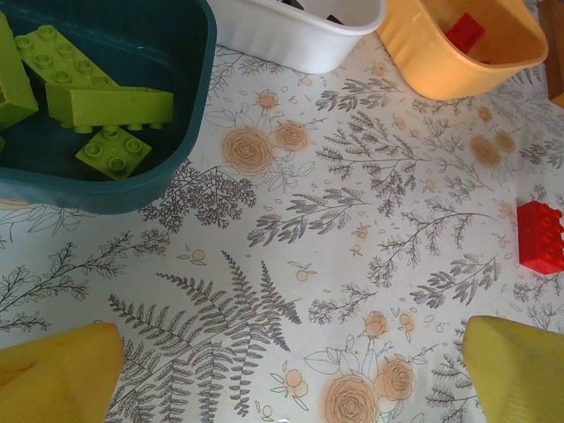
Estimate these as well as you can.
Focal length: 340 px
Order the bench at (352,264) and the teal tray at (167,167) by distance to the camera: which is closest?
teal tray
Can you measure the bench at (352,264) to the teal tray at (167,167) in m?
0.155
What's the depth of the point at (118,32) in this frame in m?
0.252
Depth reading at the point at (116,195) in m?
0.166
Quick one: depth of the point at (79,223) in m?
0.208
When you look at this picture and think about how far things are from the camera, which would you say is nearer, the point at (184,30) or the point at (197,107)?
point at (197,107)
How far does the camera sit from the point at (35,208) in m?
0.204
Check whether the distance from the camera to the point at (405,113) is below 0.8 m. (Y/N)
Y.
